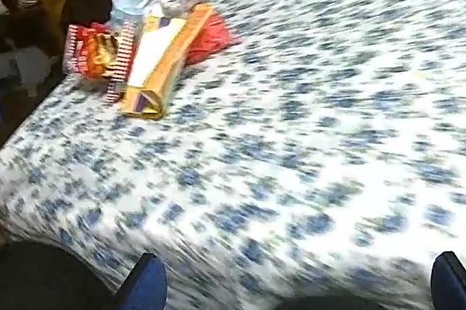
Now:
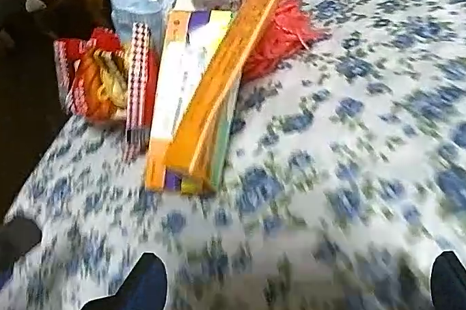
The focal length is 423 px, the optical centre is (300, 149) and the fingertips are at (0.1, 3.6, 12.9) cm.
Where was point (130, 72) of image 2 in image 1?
[120, 48]
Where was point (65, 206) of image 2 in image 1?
[59, 132]
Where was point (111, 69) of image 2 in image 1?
[107, 45]
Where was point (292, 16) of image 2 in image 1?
[219, 28]
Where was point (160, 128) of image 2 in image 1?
[136, 79]
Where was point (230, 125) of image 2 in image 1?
[175, 84]
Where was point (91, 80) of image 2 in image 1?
[92, 52]
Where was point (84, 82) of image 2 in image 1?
[86, 52]
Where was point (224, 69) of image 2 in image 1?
[177, 46]
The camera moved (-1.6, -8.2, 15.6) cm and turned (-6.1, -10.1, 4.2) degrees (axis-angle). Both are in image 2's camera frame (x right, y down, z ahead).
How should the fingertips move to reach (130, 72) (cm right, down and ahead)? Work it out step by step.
In image 1: (120, 48)
Lens distortion: too large to triangulate
Depth ~ 22.3 cm
Right of the camera ~ -9.6 cm
Down from the camera ~ -4.4 cm
Offset = (right, down, depth) - fingertips = (-9.6, -4.4, 22.3) - (0.1, 3.6, 12.9) = (-9.7, -8.0, 9.4) cm
Between the fingers? no
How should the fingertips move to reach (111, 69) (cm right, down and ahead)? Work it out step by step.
In image 1: (107, 45)
Lens distortion: too large to triangulate
Depth ~ 23.4 cm
Right of the camera ~ -11.5 cm
Down from the camera ~ -4.8 cm
Offset = (right, down, depth) - fingertips = (-11.5, -4.8, 23.4) - (0.1, 3.6, 12.9) = (-11.6, -8.4, 10.5) cm
Between the fingers? no
